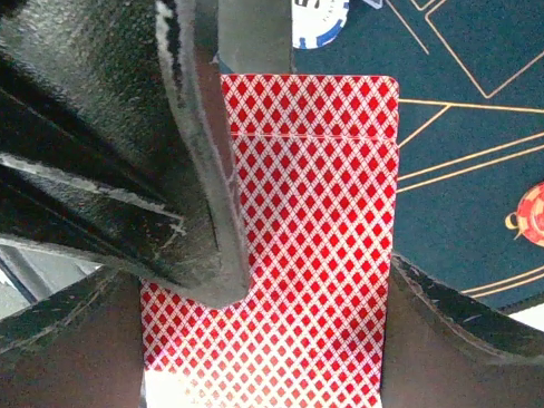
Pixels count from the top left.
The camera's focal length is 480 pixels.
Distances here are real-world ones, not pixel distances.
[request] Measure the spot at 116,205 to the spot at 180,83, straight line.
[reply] ~39 mm
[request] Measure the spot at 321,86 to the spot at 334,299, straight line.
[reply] ~51 mm
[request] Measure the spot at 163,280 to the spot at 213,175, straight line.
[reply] ~40 mm
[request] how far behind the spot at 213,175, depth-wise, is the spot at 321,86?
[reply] ~29 mm
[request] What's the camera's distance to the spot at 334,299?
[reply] ~117 mm
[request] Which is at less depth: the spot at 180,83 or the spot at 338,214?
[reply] the spot at 180,83
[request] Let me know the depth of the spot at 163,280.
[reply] ~109 mm
